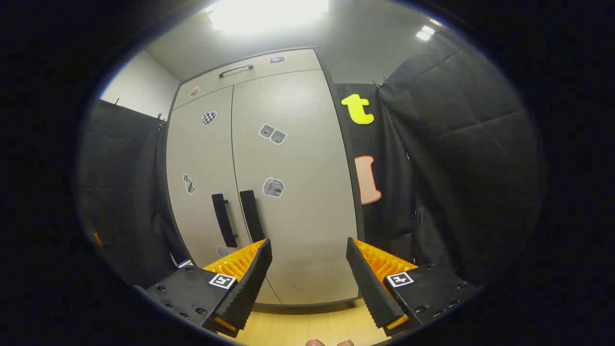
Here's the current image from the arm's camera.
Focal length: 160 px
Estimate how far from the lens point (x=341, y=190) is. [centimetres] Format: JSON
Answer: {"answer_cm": 31.6}
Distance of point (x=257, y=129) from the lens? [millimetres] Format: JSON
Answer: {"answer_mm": 322}
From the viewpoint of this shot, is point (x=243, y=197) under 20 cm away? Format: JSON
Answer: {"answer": false}
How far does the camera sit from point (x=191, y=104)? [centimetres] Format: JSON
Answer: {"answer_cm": 33.0}
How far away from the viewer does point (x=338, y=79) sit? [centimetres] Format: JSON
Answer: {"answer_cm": 98.7}
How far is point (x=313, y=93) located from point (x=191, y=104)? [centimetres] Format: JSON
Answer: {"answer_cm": 38.3}
